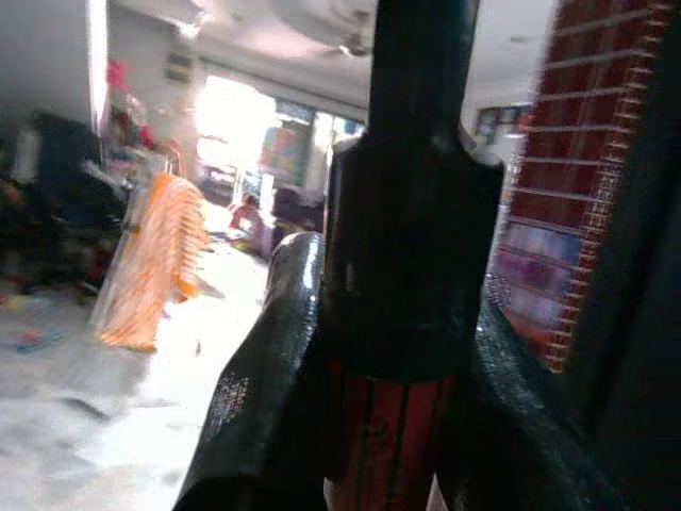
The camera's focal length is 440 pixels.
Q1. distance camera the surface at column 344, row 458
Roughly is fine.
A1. 3 in

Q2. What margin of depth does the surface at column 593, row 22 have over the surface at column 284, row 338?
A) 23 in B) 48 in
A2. A) 23 in

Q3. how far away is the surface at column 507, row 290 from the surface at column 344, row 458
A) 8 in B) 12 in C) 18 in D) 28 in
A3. D) 28 in

